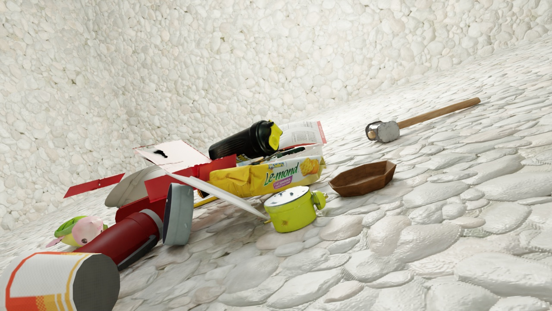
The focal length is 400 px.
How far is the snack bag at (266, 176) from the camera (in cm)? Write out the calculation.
Edges: (208, 182), (325, 165)
Physical size across the view ~ 26.2 cm
Size in the image = sqrt((325 - 208)**2 + (182 - 165)**2) = 118 px
Distance from the camera = focal length * physical size / size in the image = 400 * 26.2 / 118 = 88.8 cm
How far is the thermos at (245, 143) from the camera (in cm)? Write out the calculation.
Edges: (211, 159), (277, 126)
Physical size across the view ~ 19.9 cm
Size in the image = sqrt((277 - 211)**2 + (159 - 126)**2) = 74 px
Distance from the camera = focal length * physical size / size in the image = 400 * 19.9 / 74 = 107.6 cm
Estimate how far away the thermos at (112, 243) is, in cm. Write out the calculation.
Edges: (83, 252), (148, 209)
Physical size across the view ~ 15.4 cm
Size in the image = sqrt((148 - 83)**2 + (252 - 209)**2) = 78 px
Distance from the camera = focal length * physical size / size in the image = 400 * 15.4 / 78 = 79.0 cm
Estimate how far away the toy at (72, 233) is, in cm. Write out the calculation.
Edges: (46, 247), (100, 218)
Physical size across the view ~ 17.6 cm
Size in the image = sqrt((100 - 46)**2 + (247 - 218)**2) = 61 px
Distance from the camera = focal length * physical size / size in the image = 400 * 17.6 / 61 = 115.4 cm
